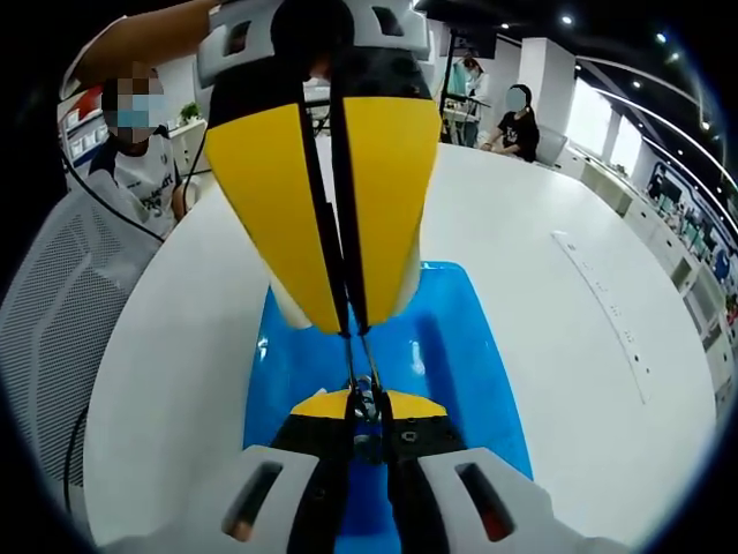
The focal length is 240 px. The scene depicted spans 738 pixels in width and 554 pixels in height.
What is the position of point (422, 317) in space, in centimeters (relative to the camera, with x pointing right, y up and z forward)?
(3.8, -2.7, 17.9)

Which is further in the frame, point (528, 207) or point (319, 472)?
point (528, 207)

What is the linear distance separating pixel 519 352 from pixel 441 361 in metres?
0.073

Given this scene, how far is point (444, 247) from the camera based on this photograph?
254 mm

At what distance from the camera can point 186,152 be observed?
7.151 feet

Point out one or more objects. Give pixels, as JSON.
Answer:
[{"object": "tweezers", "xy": [373, 359]}]

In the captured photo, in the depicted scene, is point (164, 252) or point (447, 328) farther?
point (164, 252)

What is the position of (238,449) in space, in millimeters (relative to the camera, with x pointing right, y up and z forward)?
(-83, -104, 107)

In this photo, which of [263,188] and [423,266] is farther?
[423,266]

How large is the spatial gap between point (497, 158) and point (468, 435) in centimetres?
71.0

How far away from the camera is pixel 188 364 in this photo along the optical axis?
14.1cm

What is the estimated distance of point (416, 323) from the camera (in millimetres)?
179

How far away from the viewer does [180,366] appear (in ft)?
0.453

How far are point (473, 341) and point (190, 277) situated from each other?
0.853ft

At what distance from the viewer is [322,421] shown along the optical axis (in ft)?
0.248

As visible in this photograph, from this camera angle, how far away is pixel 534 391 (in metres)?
0.141

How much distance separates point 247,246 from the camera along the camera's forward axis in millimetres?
239

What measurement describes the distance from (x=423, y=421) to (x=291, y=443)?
0.153ft
